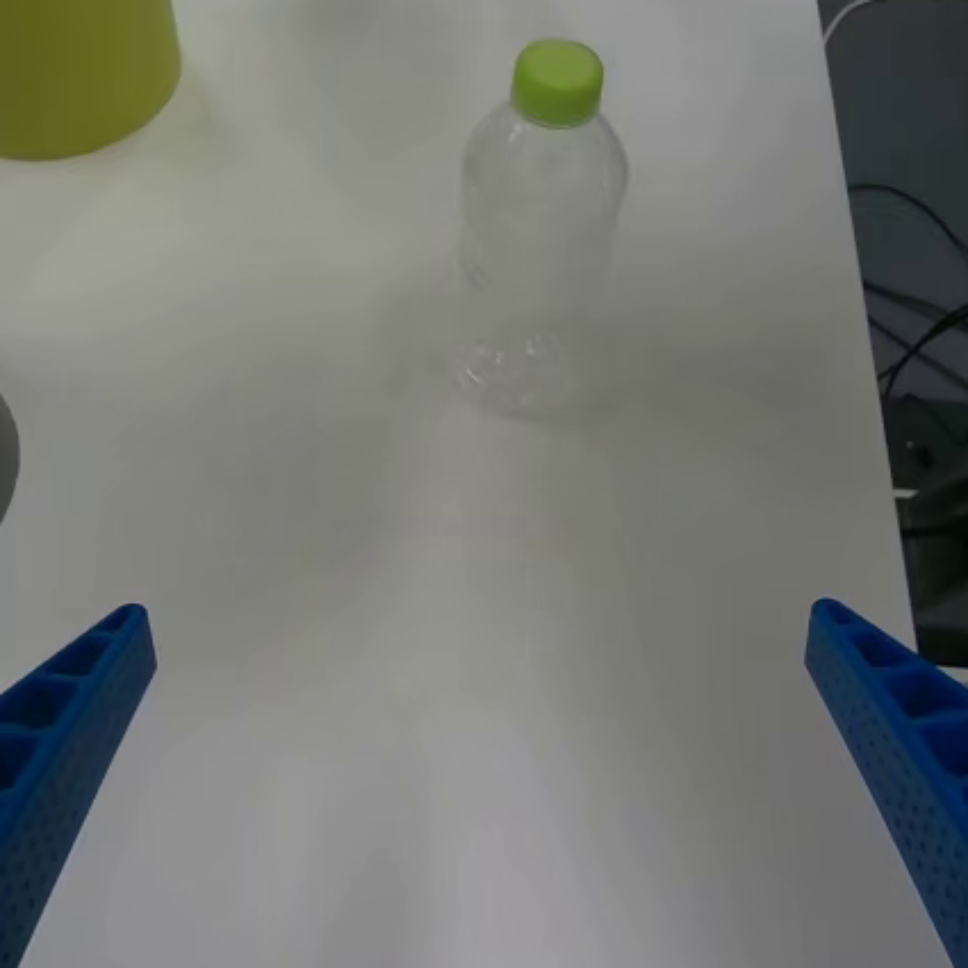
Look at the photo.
Which would be harder to squeeze onto a nearly full shelf, the bottle located at 545,190 or the lime-green cap located at 547,83?
a) the bottle b) the lime-green cap
a)
If someone subtracted the length of the lime-green cap located at 547,83 from the length of the bottle located at 545,190 and got a positive number, did they make an error?
a) no b) yes
a)
